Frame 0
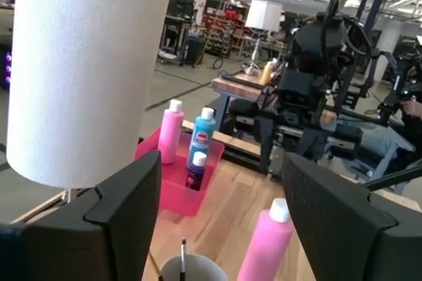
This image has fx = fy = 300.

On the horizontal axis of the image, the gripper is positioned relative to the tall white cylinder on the right.
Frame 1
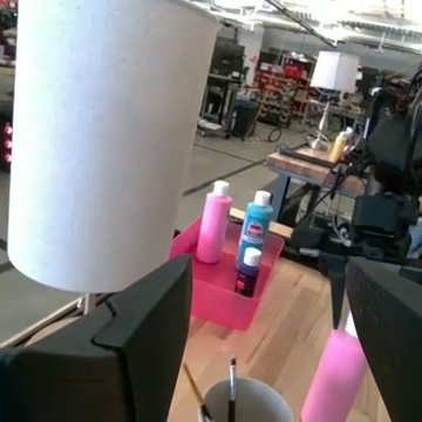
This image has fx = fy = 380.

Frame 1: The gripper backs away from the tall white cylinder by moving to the right.
